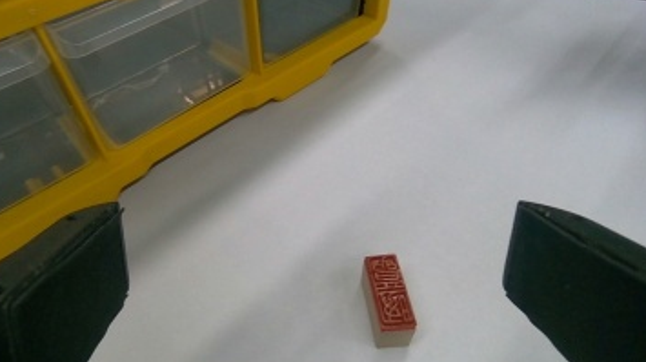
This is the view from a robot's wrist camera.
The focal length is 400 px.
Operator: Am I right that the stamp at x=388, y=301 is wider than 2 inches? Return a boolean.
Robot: false
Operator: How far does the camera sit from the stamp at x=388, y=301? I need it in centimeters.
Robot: 17.0 centimeters
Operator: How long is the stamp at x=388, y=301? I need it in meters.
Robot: 0.041 meters
